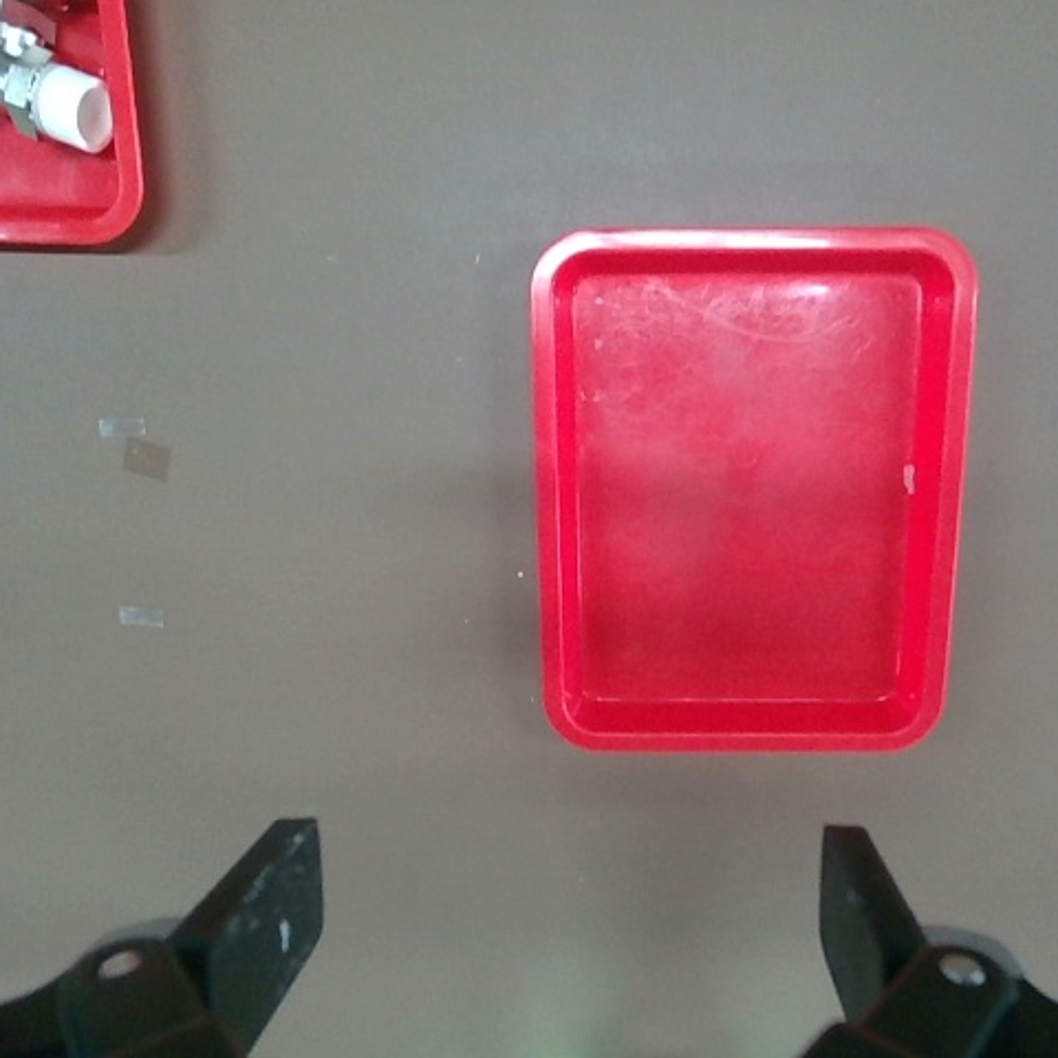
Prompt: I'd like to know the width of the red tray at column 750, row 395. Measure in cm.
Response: 26.1 centimetres

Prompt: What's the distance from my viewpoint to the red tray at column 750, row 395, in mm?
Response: 545 millimetres

